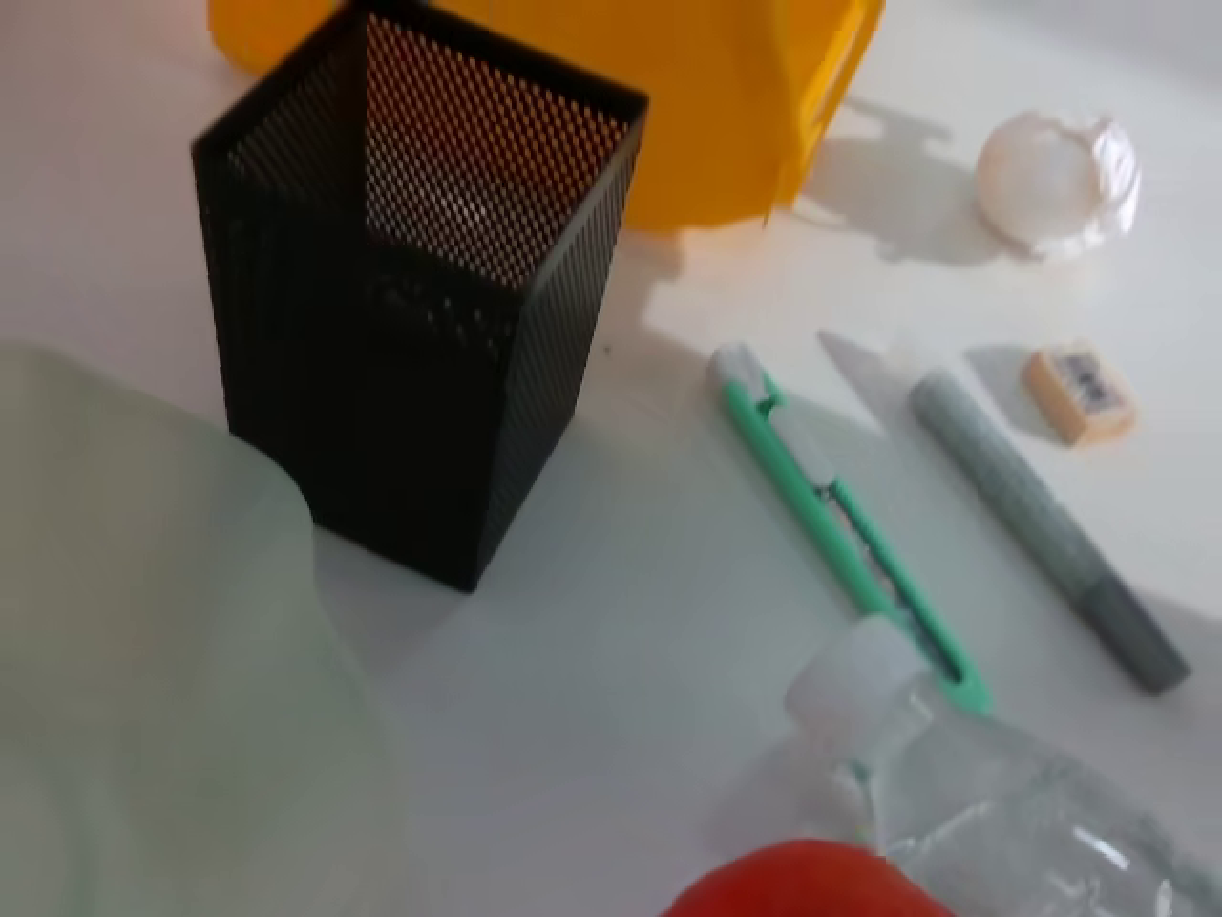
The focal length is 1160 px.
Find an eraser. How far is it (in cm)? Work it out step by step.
Position in the image: (1089, 405)
Edges: (1040, 349), (1114, 436)
Size in pixels = √((1114 - 1040)² + (436 - 349)²) = 114 px
Real size ≈ 3.6 cm
Depth = focal length × real size / size in pixels = 1160 × 3.6 / 114 = 36.6 cm
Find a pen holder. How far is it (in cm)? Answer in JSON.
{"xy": [413, 191], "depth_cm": 30.7}
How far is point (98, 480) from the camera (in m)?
0.262
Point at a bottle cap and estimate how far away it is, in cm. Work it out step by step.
Position in the image: (850, 686)
Edges: (809, 734), (901, 632)
Size in pixels = √((901 - 809)² + (734 - 632)²) = 137 px
Real size ≈ 3.2 cm
Depth = focal length × real size / size in pixels = 1160 × 3.2 / 137 = 27.1 cm
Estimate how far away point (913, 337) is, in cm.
39.3
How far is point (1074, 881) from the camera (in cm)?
24.1
